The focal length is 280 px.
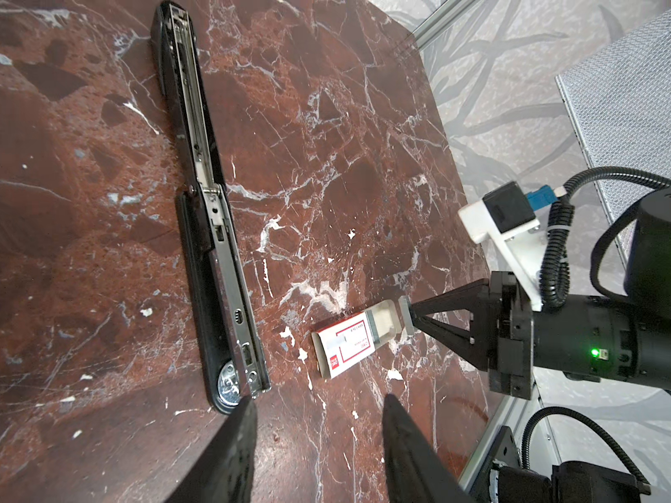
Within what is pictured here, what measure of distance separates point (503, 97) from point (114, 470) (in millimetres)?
776

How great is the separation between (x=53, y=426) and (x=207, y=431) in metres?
0.08

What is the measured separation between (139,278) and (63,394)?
66mm

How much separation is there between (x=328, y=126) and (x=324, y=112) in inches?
0.70

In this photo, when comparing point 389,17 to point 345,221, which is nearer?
point 345,221

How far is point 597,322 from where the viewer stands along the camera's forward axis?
212mm

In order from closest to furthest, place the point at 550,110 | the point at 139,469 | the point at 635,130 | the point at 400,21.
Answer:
the point at 139,469 < the point at 635,130 < the point at 550,110 < the point at 400,21

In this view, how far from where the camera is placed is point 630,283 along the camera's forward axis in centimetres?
19.6

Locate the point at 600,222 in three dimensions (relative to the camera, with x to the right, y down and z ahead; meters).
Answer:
(0.478, -0.050, 0.540)

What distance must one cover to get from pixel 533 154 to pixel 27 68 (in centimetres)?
72.8

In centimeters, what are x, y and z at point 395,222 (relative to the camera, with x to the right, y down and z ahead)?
(8.3, -3.9, 40.8)

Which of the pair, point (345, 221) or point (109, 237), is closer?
point (109, 237)

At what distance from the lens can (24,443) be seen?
127 millimetres

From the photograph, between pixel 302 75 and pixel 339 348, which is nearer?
pixel 339 348

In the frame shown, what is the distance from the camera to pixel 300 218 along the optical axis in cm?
28.4

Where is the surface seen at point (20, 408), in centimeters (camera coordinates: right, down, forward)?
(-15.4, 7.2, 12.9)

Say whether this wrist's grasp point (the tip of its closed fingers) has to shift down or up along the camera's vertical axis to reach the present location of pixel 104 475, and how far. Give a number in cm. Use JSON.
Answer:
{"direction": "down", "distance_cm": 6.2}

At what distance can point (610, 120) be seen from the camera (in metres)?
0.49

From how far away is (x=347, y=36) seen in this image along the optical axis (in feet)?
1.44

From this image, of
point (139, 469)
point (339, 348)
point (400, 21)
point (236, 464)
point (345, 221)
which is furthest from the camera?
point (400, 21)

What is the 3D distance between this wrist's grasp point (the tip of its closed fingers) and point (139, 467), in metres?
0.14

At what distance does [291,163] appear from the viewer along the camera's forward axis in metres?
0.29

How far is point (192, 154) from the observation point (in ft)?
0.64

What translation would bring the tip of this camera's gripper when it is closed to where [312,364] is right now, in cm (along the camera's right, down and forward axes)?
(-1.5, 4.5, 15.9)

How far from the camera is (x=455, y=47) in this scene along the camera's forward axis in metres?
0.65

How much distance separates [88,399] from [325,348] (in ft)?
0.54

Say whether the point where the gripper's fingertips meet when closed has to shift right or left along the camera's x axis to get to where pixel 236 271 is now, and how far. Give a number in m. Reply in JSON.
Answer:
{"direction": "left", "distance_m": 0.063}
